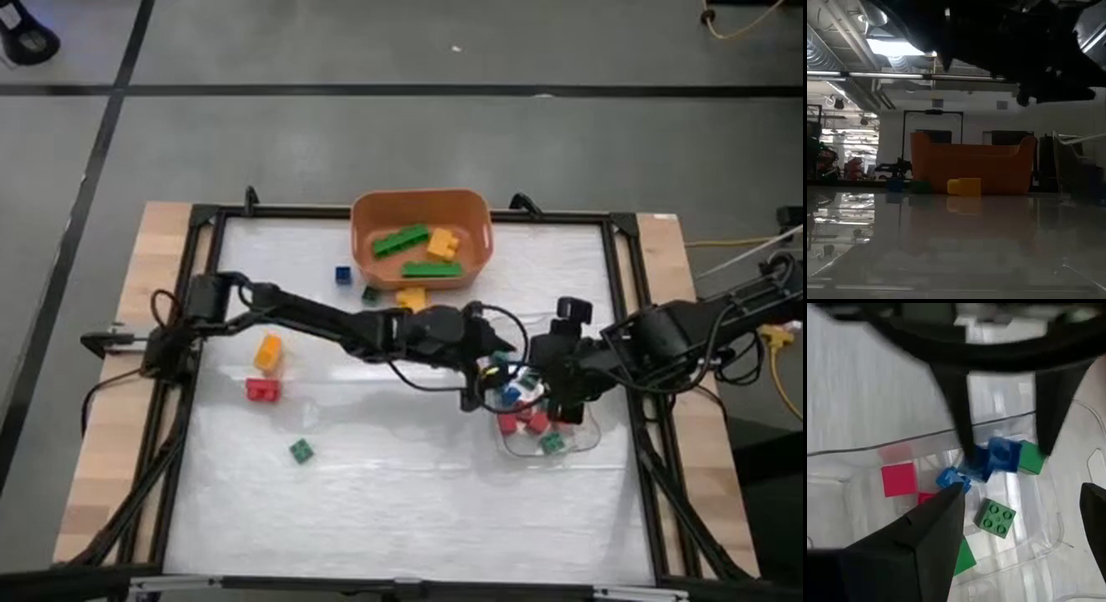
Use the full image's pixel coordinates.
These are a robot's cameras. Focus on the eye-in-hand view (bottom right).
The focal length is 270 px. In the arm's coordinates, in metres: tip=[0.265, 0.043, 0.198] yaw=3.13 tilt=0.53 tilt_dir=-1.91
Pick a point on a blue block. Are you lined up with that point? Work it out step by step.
Blue block: at (997, 457)
Where the gripper would land: (971, 494)
Gap right in the image: about 0.026 m
Gap up in the image: about 0.039 m
Image right, in the arm's axes = (cos(yaw), sin(yaw)) = (cos(3.13), sin(3.13)) = (-1.000, 0.012)
Image up, in the arm's axes = (-sin(yaw), cos(yaw)) = (-0.012, -1.000)
Move = gap right * image right + gap up * image up = 0.026 * (-1.000, 0.012) + 0.039 * (-0.012, -1.000) = (-0.026, -0.039) m
New position = tip + move = (0.265, 0.043) + (-0.026, -0.039) = (0.239, 0.004) m
Distance to move = sqrt((-0.026)^2 + (-0.039)^2) = 0.047 m
Lined up (within 0.02 m)? 0.047 >= 0.02, so no
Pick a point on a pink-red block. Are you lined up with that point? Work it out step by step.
Pink-red block: at (898, 479)
Where the gripper would land: (971, 494)
Gap right in the image: about -0.073 m
Gap up in the image: about 0.014 m
Image right, in the arm's axes = (cos(yaw), sin(yaw)) = (cos(3.13), sin(3.13)) = (-1.000, 0.012)
Image up, in the arm's axes = (-sin(yaw), cos(yaw)) = (-0.012, -1.000)
Move = gap right * image right + gap up * image up = -0.073 * (-1.000, 0.012) + 0.014 * (-0.012, -1.000) = (0.073, -0.015) m
New position = tip + move = (0.265, 0.043) + (0.073, -0.015) = (0.338, 0.028) m
Distance to move = sqrt(0.073^2 + (-0.015)^2) = 0.075 m
Lined up (within 0.02 m)? 0.075 >= 0.02, so no
